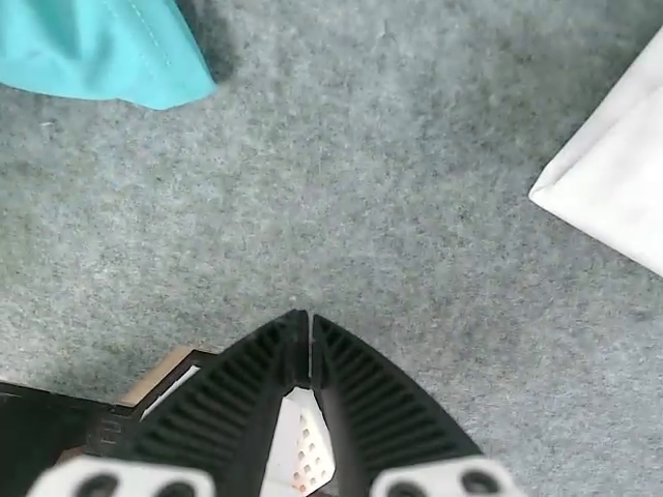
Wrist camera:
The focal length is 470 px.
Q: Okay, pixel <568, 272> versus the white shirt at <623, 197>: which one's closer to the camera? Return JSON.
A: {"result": "white shirt at <623, 197>"}
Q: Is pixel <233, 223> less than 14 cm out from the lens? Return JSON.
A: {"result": false}
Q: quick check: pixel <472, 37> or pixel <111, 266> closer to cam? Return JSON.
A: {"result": "pixel <472, 37>"}
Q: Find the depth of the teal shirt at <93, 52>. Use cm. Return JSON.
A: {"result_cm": 17.2}
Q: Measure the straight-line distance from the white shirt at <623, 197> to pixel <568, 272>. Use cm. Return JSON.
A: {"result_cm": 4.6}
